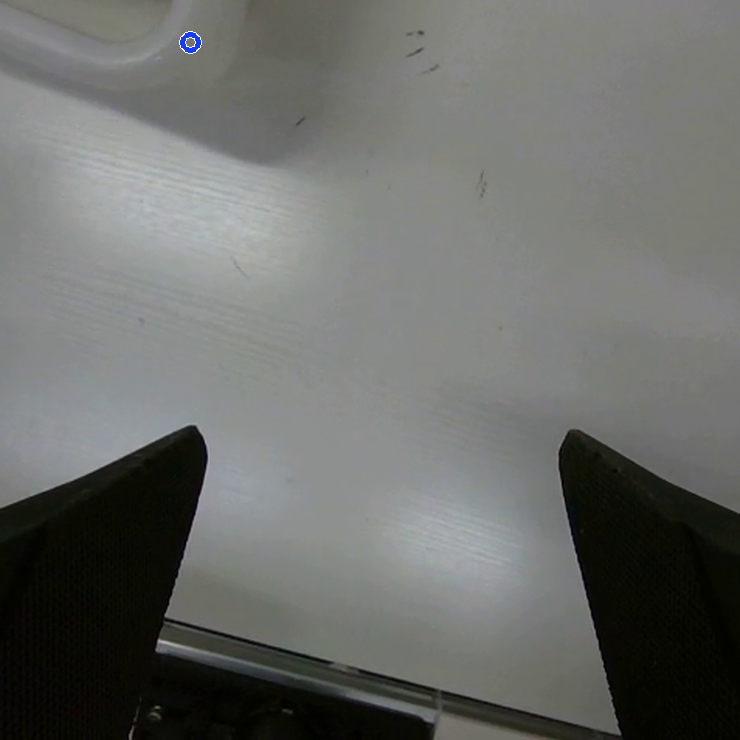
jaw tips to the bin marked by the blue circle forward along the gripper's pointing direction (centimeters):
18.1
